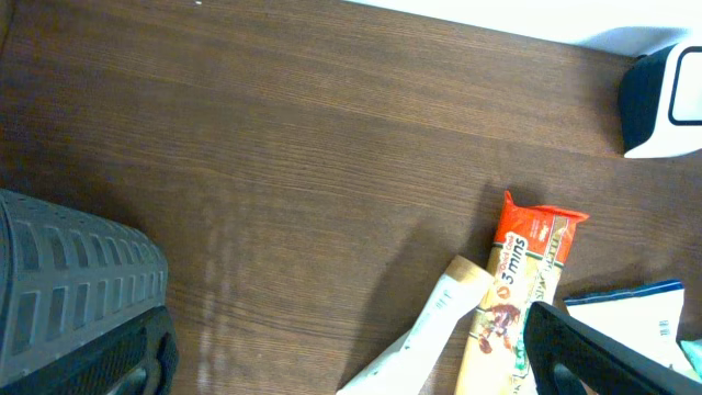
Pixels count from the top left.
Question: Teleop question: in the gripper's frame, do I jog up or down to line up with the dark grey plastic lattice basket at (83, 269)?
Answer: down

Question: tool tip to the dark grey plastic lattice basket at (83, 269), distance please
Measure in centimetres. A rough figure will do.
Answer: 21

